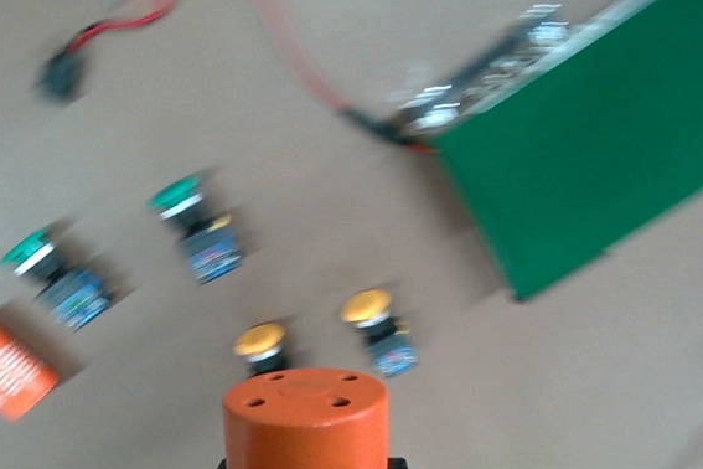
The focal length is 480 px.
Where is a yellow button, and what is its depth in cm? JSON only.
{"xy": [367, 303], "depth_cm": 41.8}
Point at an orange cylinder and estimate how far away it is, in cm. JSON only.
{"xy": [306, 429], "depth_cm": 11.1}
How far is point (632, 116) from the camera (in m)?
0.33
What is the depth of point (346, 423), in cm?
11.4
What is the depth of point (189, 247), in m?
0.38
